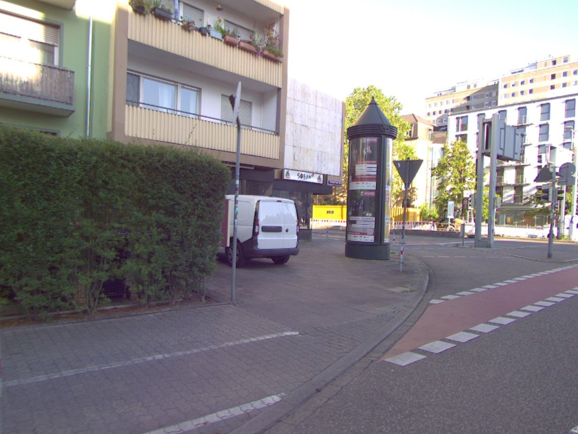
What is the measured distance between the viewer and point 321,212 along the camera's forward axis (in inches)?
2123

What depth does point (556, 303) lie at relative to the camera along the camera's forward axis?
8.02m

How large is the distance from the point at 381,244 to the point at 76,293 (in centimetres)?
1034

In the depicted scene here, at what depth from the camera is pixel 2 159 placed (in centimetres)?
464

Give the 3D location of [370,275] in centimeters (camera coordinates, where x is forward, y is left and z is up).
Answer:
(1049, -199, -139)

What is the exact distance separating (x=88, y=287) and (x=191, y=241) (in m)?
1.64

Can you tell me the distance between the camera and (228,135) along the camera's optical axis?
14.8 metres

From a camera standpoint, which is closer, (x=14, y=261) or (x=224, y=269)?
(x=14, y=261)

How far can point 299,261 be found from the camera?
12.1 m

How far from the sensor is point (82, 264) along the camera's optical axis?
18.4 feet

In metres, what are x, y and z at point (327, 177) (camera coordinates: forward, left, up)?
(23.13, -2.05, 2.09)

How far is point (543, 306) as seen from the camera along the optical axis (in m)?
7.69

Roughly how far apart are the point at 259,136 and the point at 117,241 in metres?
10.5

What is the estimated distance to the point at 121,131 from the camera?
1200 centimetres

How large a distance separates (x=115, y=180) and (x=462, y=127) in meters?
71.5

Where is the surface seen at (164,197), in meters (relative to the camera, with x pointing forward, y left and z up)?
(6.07, 1.87, 0.28)

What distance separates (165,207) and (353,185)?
925 cm

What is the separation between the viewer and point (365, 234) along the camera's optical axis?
1429 centimetres

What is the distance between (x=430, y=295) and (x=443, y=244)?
1711cm

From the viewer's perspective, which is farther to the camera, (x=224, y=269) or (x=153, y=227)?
(x=224, y=269)

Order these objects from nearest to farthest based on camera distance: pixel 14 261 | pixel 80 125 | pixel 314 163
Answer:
1. pixel 14 261
2. pixel 80 125
3. pixel 314 163

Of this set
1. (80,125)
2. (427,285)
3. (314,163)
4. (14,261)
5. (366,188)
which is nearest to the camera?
(14,261)

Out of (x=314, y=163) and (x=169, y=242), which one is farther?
(x=314, y=163)
